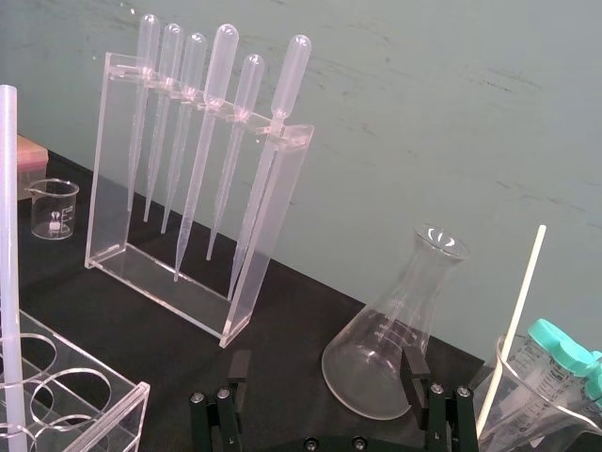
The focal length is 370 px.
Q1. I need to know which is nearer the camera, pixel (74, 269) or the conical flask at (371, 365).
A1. The closer one is the conical flask at (371, 365).

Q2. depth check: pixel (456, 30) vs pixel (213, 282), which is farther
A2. The more distant is pixel (456, 30).

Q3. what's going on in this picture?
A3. a black gripper is in front of a lab setup with droppers hanging in a clear stand, an empty conical flask, a small beaker and a container of teal-capped tubes.

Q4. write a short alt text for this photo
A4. clear lab glassware and plastic pipettes in a rack on a black surface, seen from just behind a gripper.

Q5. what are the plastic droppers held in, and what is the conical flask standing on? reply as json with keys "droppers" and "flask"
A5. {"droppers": "in a clear stand", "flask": "on a black surface"}

